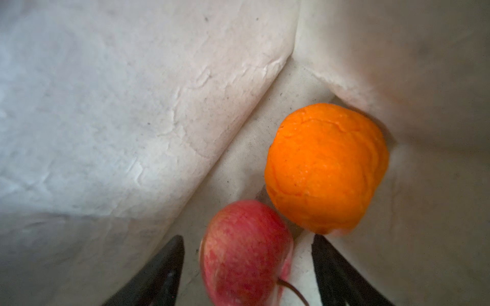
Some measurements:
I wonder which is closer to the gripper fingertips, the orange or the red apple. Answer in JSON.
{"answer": "red apple"}
